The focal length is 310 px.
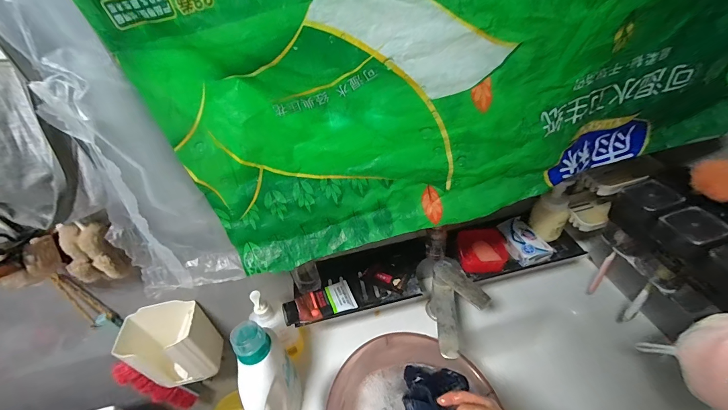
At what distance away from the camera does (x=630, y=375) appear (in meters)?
0.643

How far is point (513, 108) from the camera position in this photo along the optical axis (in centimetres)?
33.2

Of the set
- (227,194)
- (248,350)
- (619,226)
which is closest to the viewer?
(227,194)

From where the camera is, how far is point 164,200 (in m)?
0.312

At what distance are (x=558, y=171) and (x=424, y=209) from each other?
0.587 feet

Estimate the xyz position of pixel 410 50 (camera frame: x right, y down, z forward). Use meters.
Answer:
(0.041, -0.137, 0.278)

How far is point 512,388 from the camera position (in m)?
0.672

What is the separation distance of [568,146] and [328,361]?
590mm

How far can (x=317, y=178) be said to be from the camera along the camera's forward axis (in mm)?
348

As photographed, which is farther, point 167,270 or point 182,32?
point 167,270

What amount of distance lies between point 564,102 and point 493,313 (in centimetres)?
53.0

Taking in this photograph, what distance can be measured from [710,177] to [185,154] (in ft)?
2.168

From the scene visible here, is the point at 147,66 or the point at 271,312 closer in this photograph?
the point at 147,66

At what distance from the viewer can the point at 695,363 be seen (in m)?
0.377

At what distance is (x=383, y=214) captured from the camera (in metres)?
0.386

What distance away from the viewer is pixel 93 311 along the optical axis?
1.894 feet

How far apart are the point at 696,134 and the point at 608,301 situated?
1.477ft

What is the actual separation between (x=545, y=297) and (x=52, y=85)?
0.884 metres

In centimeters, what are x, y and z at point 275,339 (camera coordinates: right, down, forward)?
(-15.3, 23.3, 54.3)

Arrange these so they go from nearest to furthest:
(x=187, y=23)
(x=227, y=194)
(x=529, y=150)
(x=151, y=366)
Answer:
(x=187, y=23), (x=227, y=194), (x=529, y=150), (x=151, y=366)

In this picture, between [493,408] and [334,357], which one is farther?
[334,357]

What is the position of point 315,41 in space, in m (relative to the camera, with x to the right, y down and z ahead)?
(-0.040, -0.135, 0.259)

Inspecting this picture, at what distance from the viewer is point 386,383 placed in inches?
26.63
